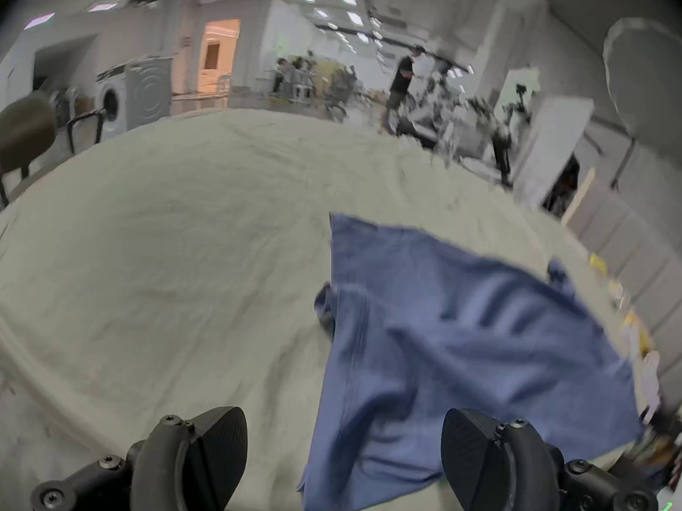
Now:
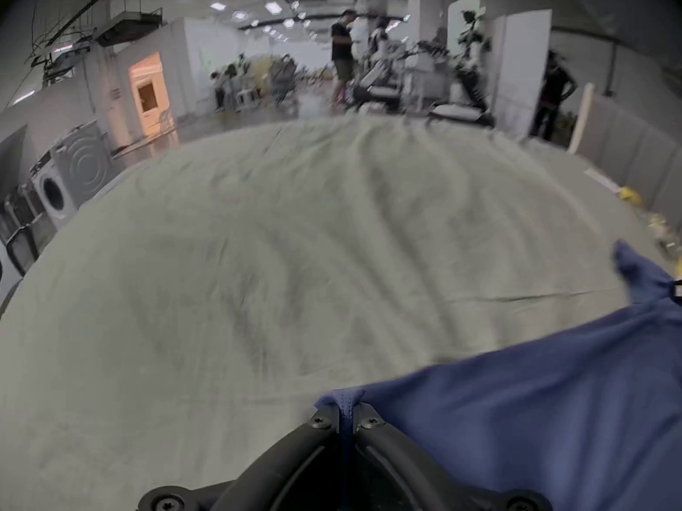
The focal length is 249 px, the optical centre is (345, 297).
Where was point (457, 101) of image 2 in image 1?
[487, 161]
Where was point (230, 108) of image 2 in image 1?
[284, 97]
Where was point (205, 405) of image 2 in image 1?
[309, 207]
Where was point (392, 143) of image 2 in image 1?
[419, 162]
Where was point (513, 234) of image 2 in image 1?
[473, 219]
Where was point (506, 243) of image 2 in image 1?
[467, 219]
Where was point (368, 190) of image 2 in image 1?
[399, 176]
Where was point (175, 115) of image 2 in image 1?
[232, 83]
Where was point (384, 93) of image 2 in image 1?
[425, 133]
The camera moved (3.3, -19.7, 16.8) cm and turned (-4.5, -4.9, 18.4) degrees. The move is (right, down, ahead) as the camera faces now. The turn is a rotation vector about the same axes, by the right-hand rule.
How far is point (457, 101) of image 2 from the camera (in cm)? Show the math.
In image 1: (487, 161)
Lens distortion: too large to triangulate
Depth by eye: about 191.9 cm
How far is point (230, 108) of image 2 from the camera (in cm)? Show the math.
In image 1: (284, 97)
Lens distortion: too large to triangulate
Depth by eye: about 411.4 cm
